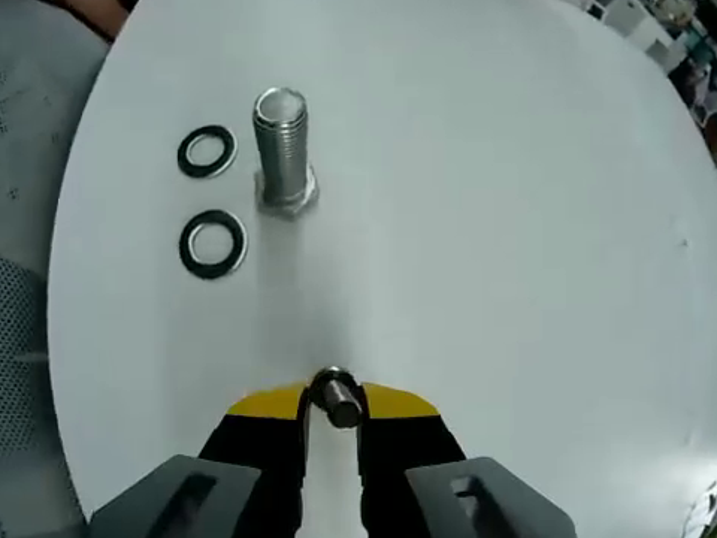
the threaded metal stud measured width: 1.8 centimetres
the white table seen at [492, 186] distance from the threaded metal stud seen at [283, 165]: 13.2 centimetres
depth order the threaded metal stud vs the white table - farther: the white table
